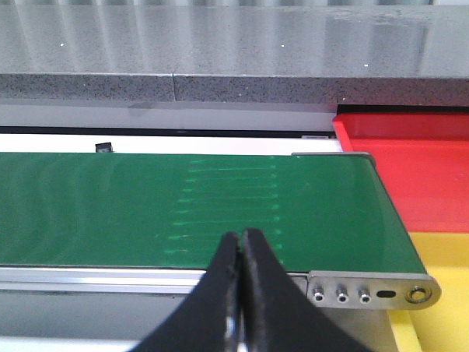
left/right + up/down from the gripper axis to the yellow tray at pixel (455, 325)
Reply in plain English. Move the gripper 15.4 centimetres to the right and 14.4 centimetres down.
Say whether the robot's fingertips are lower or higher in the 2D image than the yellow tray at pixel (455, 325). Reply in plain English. The robot's fingertips are higher in the 2D image.
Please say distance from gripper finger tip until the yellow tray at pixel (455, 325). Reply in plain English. I estimate 24.5 centimetres.
